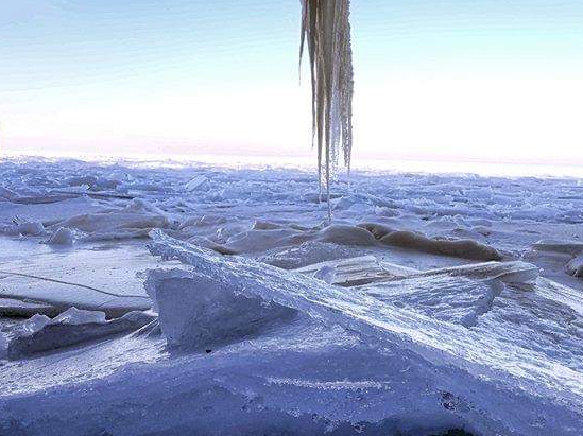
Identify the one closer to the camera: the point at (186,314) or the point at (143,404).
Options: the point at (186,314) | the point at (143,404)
the point at (143,404)

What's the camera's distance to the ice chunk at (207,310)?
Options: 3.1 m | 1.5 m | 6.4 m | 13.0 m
1.5 m

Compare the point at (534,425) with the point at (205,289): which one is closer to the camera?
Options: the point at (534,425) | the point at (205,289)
the point at (534,425)

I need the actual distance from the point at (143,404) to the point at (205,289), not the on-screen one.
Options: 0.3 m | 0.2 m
0.3 m

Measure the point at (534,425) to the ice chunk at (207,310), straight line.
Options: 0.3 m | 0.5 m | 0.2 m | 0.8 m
0.8 m

